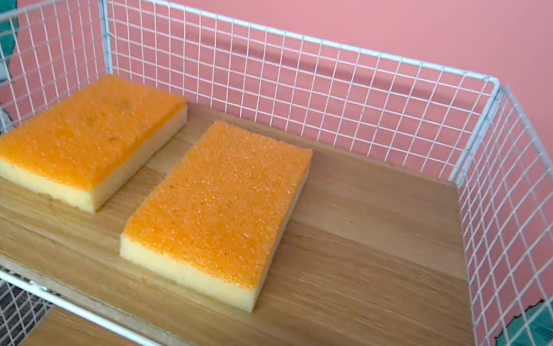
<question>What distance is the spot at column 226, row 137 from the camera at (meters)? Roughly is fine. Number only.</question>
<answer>0.25</answer>
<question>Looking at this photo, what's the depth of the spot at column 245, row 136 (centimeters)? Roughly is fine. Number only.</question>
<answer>26</answer>
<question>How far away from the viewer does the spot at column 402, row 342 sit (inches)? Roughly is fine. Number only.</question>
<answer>7</answer>
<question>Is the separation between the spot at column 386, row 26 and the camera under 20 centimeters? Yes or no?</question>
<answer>no</answer>
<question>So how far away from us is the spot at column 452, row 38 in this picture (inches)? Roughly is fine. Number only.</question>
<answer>16</answer>
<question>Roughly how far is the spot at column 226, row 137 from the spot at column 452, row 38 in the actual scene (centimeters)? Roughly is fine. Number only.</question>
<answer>27</answer>
